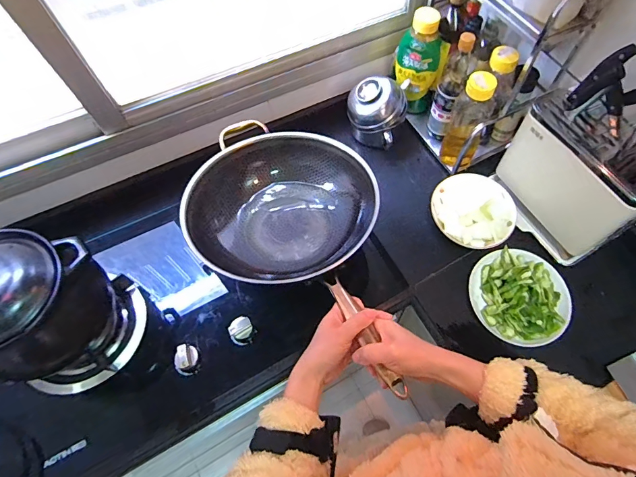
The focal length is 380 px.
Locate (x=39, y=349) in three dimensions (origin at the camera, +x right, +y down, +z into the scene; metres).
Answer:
(-0.437, 0.177, 0.663)

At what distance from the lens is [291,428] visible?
428 mm

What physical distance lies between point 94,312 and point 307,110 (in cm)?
65.3

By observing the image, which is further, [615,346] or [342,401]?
[342,401]

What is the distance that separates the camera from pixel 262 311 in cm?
78.4

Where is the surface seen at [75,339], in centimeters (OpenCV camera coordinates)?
(-41.0, 17.2, 70.6)

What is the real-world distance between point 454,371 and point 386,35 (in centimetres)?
79.2

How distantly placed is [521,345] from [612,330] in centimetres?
19.4

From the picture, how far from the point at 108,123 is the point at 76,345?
0.401 metres

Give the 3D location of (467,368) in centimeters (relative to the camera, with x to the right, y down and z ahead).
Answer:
(18.2, 15.7, 44.3)

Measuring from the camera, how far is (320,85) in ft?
3.214

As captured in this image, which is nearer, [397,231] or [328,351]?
[328,351]

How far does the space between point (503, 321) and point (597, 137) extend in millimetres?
374

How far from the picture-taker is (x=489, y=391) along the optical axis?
16.31 inches

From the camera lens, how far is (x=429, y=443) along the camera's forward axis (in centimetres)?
38.4

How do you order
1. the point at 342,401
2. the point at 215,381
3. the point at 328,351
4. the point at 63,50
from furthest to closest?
the point at 342,401 → the point at 215,381 → the point at 63,50 → the point at 328,351

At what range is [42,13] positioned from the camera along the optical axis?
585mm

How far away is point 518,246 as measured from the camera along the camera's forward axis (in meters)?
0.785

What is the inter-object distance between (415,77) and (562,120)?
35.9 centimetres

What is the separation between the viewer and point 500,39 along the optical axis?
0.829 metres

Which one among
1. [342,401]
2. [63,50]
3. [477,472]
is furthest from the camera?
[342,401]

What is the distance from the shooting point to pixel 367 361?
45.9 centimetres

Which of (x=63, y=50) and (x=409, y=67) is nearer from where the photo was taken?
(x=63, y=50)
